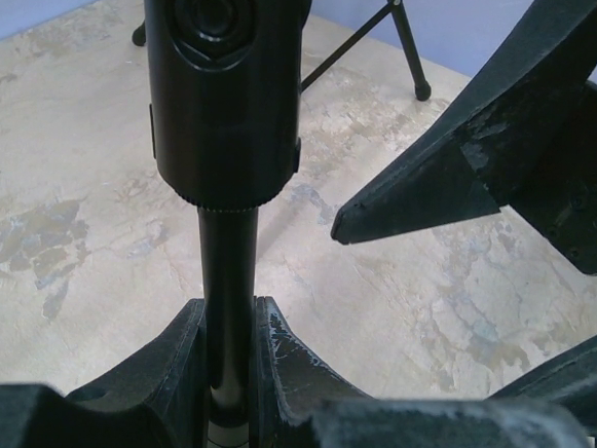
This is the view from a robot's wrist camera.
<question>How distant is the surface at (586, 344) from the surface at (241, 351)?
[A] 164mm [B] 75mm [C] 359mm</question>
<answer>B</answer>
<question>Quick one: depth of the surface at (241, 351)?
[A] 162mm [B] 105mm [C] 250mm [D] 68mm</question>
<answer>B</answer>
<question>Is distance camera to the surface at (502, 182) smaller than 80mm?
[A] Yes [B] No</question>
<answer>B</answer>
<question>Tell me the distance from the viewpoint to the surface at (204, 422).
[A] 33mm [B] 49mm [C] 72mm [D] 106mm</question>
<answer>D</answer>
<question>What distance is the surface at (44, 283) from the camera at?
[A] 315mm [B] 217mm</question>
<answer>A</answer>
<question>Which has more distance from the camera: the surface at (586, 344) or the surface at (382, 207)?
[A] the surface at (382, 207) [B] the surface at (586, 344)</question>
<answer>A</answer>
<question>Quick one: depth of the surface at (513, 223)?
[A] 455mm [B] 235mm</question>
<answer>A</answer>
